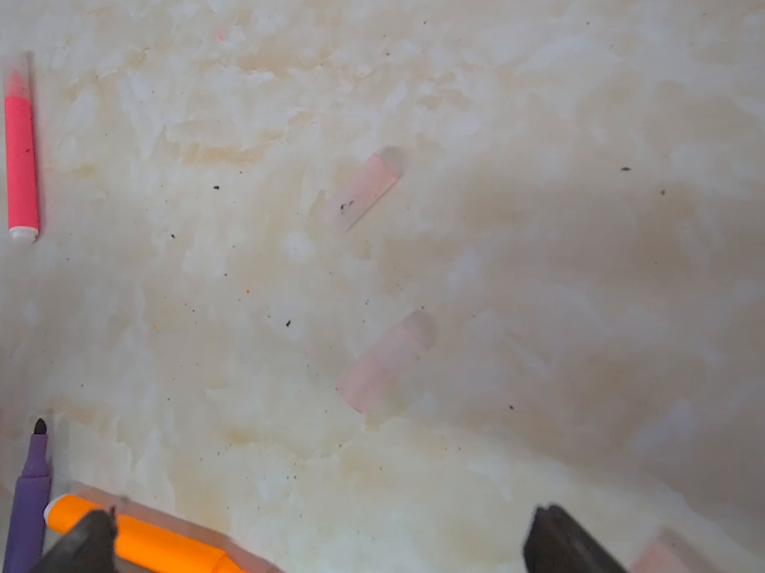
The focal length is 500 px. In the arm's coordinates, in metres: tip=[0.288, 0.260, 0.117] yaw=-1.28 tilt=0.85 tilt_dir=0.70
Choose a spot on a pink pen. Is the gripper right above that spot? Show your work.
Pink pen: at (22, 205)
Going straight down, the gripper lands at: (430, 473)
Offset right in the picture ≈ -0.233 m
Offset up in the picture ≈ 0.135 m
Picture right, in the arm's axes = (cos(yaw), sin(yaw)) = (cos(-1.28), sin(-1.28)) = (0.287, -0.958)
Picture up, in the arm's axes = (-sin(yaw), cos(yaw)) = (0.958, 0.287)
Move = offset right × picture right + offset up × picture up = -0.233 × (0.287, -0.958) + 0.135 × (0.958, 0.287) = (0.062, 0.262) m
Goal = tip + move = (0.288, 0.260) + (0.062, 0.262) = (0.350, 0.522) m
Distance to move = √(0.062² + 0.262²) = 0.269 m
Lined up (within 0.02 m)? 0.269 ≥ 0.02, so no
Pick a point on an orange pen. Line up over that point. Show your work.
Orange pen: at (156, 549)
Going straight down, the gripper lands at: (430, 473)
Offset right in the picture ≈ -0.117 m
Offset up in the picture ≈ -0.032 m
Picture right, in the arm's axes = (cos(yaw), sin(yaw)) = (cos(-1.28), sin(-1.28)) = (0.287, -0.958)
Picture up, in the arm's axes = (-sin(yaw), cos(yaw)) = (0.958, 0.287)
Move = offset right × picture right + offset up × picture up = -0.117 × (0.287, -0.958) + (-0.032) × (0.958, 0.287) = (-0.064, 0.103) m
Goal = tip + move = (0.288, 0.260) + (-0.064, 0.103) = (0.224, 0.363) m
Distance to move = √((-0.064)² + 0.103²) = 0.121 m
Lined up to begin with (within 0.02 m)? 0.121 ≥ 0.02, so no
